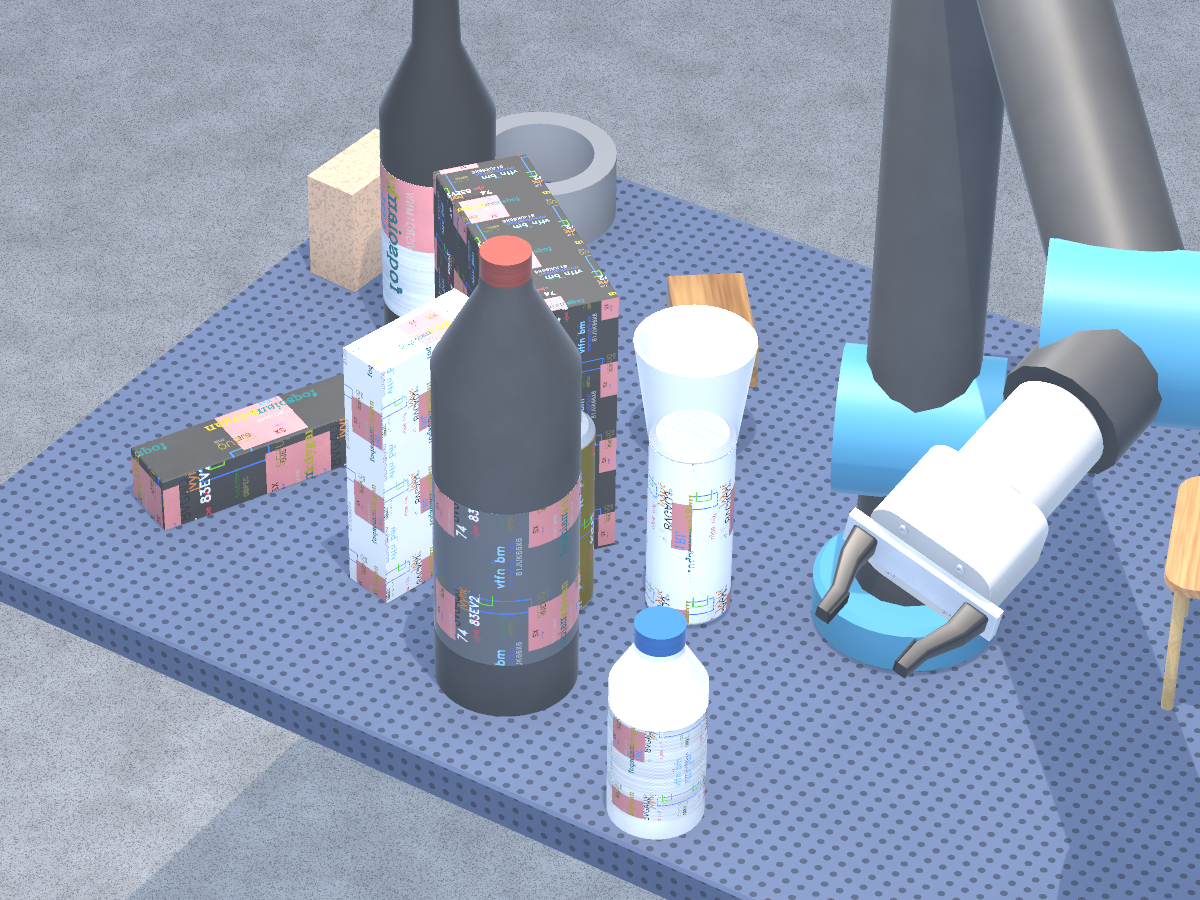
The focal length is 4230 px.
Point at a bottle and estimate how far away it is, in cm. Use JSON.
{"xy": [657, 730], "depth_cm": 241.7}
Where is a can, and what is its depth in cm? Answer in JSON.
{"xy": [690, 514], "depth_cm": 256.6}
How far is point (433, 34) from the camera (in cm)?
269.7
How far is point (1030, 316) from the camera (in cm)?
426.9
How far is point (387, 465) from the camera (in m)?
2.574
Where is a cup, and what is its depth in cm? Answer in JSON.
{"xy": [695, 362], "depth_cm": 276.8}
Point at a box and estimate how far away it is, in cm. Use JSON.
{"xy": [347, 215], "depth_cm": 286.9}
